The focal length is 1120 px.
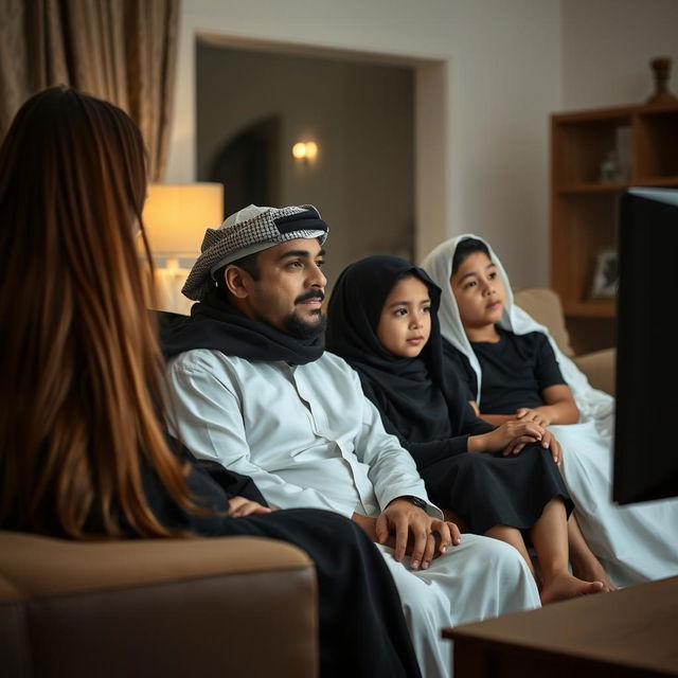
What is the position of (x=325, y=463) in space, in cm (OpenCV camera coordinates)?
(-3, 26, 238)

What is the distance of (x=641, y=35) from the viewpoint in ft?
20.1

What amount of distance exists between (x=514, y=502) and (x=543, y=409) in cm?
73

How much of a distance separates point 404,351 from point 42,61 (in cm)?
261

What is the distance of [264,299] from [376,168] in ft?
16.7

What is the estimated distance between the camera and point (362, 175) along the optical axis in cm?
745

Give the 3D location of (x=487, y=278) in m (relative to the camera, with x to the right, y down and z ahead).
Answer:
(0.45, -0.19, 3.41)

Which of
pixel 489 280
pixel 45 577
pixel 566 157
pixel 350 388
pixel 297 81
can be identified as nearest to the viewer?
pixel 45 577

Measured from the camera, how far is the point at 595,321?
20.9 feet

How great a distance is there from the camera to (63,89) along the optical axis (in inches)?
62.9

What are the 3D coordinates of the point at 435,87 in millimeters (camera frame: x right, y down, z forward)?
(534, -1386, 6172)

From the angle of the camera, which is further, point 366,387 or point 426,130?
point 426,130

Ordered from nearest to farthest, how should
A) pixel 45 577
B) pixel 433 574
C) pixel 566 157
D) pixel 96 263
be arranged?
1. pixel 45 577
2. pixel 96 263
3. pixel 433 574
4. pixel 566 157

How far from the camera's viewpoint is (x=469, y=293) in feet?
11.1

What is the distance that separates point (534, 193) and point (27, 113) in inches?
207

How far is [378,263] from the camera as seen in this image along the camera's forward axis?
9.60 ft

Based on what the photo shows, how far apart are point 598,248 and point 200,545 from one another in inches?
205

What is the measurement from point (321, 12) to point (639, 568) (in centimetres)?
359

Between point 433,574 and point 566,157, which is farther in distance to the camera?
point 566,157

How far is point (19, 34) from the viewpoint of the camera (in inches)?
186

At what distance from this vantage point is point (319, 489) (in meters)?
2.34

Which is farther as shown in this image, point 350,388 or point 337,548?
point 350,388

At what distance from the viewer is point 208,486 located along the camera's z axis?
1.74 m
